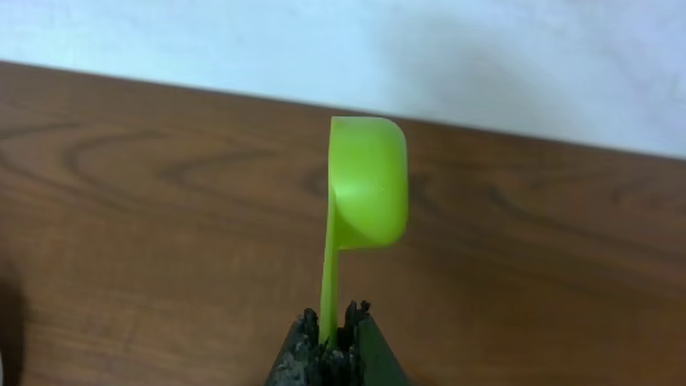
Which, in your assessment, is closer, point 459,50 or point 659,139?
point 459,50

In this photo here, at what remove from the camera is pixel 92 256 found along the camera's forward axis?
0.347m

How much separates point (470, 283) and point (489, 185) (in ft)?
0.330

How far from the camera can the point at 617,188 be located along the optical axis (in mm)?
411

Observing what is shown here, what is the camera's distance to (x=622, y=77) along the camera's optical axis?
365 mm

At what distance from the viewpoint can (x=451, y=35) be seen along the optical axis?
0.348m

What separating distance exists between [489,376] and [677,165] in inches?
11.67

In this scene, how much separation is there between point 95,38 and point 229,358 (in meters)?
0.335

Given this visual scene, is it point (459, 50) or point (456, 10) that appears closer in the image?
point (456, 10)

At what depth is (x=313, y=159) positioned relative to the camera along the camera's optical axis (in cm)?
40.6

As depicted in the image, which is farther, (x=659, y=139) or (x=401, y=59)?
(x=659, y=139)

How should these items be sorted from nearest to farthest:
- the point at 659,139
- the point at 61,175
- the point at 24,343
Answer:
the point at 24,343
the point at 61,175
the point at 659,139

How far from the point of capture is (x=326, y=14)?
344mm

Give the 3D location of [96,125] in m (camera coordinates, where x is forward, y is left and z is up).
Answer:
(0.412, 0.253, 0.069)

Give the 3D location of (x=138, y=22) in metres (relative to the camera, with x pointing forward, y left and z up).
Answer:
(0.375, 0.189, 0.158)

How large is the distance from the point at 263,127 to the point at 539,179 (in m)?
0.276

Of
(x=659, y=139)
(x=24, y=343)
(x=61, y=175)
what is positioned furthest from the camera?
(x=659, y=139)

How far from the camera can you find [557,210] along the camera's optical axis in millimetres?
395

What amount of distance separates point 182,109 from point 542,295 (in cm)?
38.6

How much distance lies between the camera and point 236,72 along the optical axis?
415mm

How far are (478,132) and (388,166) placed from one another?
0.350m

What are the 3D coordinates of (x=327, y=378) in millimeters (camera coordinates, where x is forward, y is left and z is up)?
(72, 3, -33)

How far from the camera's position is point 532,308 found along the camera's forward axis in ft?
1.144
